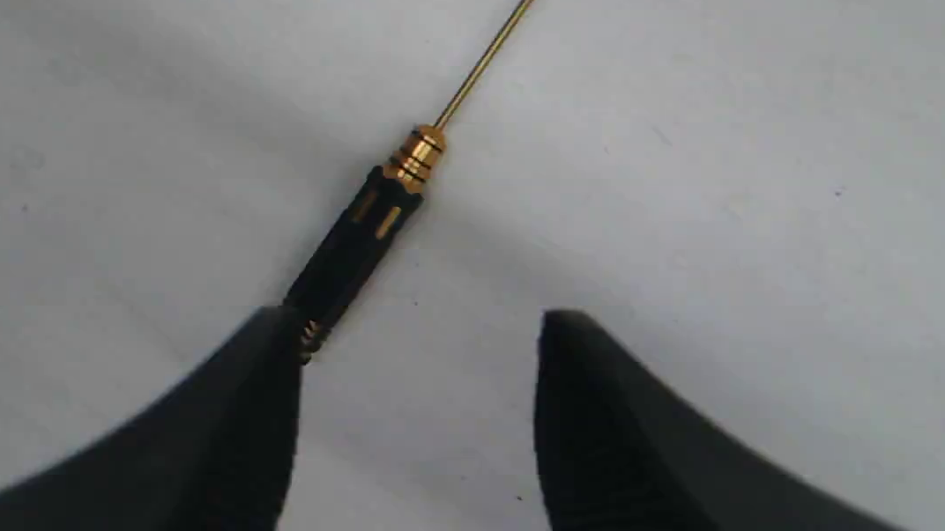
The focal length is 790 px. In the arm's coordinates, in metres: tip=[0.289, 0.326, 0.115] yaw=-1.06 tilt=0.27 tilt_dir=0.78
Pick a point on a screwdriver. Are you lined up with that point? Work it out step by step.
Screwdriver: pixel (328, 285)
Spot straight below the gripper: (444, 229)
Offset right in the picture ≈ -0.036 m
Offset up in the picture ≈ -0.017 m
Picture right, in the arm's axes = (cos(yaw), sin(yaw)) = (cos(-1.06), sin(-1.06)) = (0.489, -0.872)
Picture up, in the arm's axes = (-sin(yaw), cos(yaw)) = (0.872, 0.489)
Move = offset right × picture right + offset up × picture up = -0.036 × (0.489, -0.872) + (-0.017) × (0.872, 0.489) = (-0.032, 0.023) m
New position = tip + move = (0.289, 0.326) + (-0.032, 0.023) = (0.257, 0.349) m
Distance to move = √((-0.032)² + 0.023²) = 0.039 m
Lined up (within 0.02 m)? 0.039 ≥ 0.02, so no
